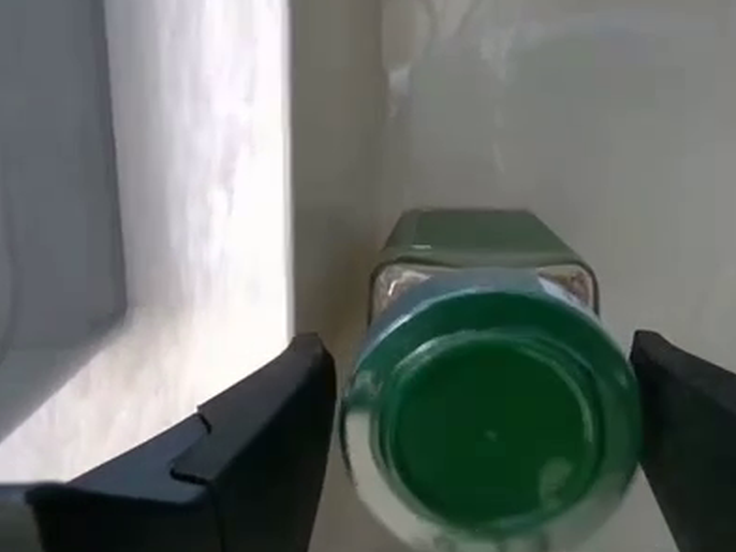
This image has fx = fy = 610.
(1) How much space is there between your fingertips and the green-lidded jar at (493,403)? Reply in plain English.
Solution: Straight-line range from the fingertips to the green-lidded jar at (493,403): 2.8 cm.
